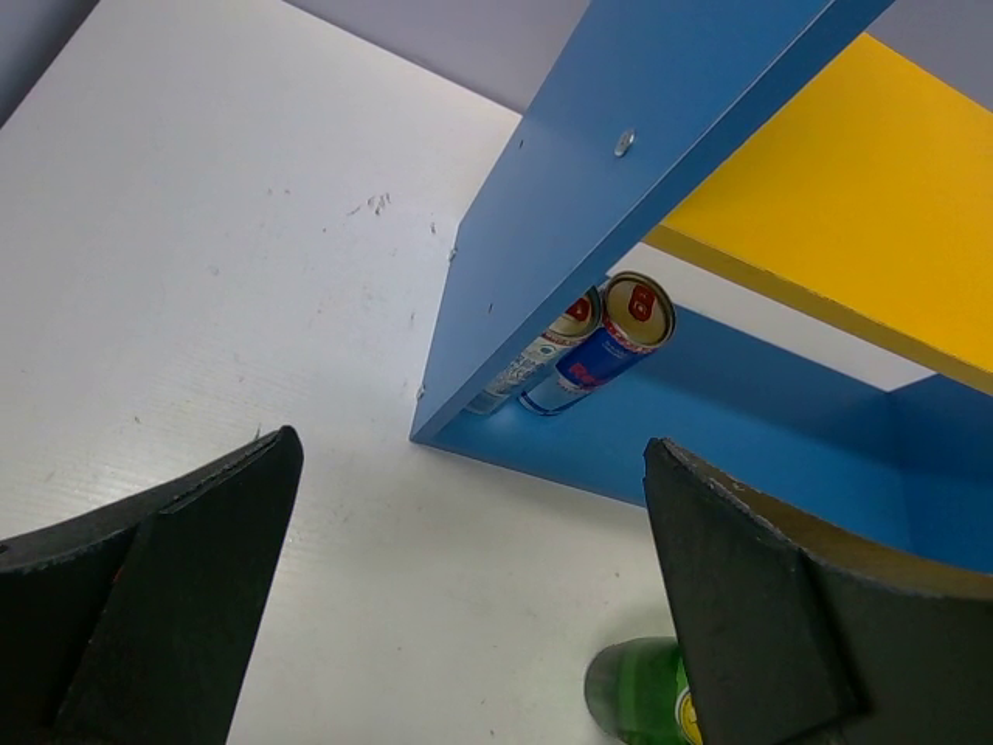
[INFO] the cans at (598, 349) left-right offset relative to the gripper: Right: 0.068 m
[INFO] the cans at (598, 349) offset from the fingertips along pointing direction: 0.170 m
